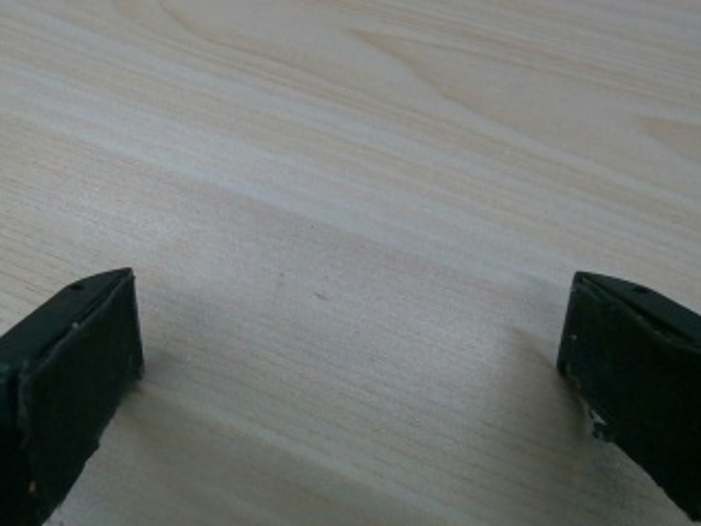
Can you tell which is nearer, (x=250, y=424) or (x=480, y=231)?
(x=250, y=424)

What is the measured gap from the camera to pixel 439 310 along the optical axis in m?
0.111

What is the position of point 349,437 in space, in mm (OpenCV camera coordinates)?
(0, 35, 96)

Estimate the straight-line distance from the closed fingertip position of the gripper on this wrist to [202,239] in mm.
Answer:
37

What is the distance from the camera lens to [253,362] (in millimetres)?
101

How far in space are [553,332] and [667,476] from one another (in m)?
0.043

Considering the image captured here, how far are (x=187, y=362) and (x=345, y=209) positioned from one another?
5.3cm

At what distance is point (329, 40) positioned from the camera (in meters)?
0.150

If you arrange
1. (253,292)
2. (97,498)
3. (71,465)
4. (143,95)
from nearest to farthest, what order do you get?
(71,465), (97,498), (253,292), (143,95)

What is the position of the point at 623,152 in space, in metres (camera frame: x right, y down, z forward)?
(0.075, -0.031, 0.138)

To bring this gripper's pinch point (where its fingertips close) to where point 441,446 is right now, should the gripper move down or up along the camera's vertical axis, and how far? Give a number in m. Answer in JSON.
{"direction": "down", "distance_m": 0.028}

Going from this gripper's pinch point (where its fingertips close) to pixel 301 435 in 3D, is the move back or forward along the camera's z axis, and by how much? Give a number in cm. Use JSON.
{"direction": "back", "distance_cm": 1.8}

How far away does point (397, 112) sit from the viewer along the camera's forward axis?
0.138 metres

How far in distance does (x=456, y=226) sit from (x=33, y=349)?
0.312 ft

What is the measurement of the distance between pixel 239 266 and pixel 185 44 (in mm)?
80

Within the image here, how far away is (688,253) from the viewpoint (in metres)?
0.125

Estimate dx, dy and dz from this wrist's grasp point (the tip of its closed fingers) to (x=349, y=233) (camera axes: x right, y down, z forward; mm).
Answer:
(1, -16, 5)

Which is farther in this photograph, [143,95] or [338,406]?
[143,95]

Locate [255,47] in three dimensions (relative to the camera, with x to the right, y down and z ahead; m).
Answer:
(-0.030, -0.067, 0.146)

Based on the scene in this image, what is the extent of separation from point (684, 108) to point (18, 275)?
18.7 cm

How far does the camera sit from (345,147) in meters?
0.130

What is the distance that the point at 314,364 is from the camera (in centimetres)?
10.2

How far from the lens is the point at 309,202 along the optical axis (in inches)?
4.76

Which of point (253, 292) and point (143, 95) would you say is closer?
point (253, 292)

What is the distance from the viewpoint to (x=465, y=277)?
0.116m

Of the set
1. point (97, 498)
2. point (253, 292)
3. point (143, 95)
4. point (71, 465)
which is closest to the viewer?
point (71, 465)

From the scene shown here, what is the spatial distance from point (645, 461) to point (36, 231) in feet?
0.431
